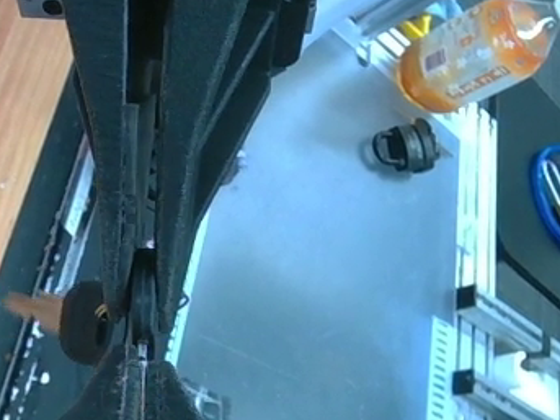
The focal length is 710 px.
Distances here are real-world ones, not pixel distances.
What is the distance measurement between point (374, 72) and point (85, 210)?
489 millimetres

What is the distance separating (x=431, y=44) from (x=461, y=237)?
9.51 inches

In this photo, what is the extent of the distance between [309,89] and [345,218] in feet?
0.492

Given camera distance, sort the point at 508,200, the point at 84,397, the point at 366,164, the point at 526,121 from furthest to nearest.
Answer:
the point at 526,121 > the point at 508,200 > the point at 366,164 > the point at 84,397

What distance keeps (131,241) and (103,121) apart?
2.5 cm

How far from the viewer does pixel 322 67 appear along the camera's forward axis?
0.853m

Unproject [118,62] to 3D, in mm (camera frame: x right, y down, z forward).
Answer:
(-32, -29, 137)

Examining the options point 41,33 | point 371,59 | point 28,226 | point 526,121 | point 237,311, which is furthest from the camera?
point 526,121

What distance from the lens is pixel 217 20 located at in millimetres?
136

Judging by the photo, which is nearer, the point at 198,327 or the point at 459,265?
the point at 198,327

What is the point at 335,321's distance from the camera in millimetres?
730

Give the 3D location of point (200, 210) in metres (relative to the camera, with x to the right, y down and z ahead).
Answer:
(-0.019, 0.000, 0.168)

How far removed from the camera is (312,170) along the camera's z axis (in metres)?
0.778

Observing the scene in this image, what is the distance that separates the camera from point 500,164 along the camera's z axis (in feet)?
3.671

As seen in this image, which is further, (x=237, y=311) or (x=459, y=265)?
(x=459, y=265)

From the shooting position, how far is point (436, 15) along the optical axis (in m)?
1.061

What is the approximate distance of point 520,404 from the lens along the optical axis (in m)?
0.885

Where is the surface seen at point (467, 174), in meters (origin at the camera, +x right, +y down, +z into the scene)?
(0.244, -0.045, 1.020)

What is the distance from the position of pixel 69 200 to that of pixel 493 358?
603 millimetres

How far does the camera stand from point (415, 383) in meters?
0.796

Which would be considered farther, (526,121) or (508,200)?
(526,121)

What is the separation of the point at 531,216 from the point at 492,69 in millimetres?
333

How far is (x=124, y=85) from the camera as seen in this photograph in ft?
0.456
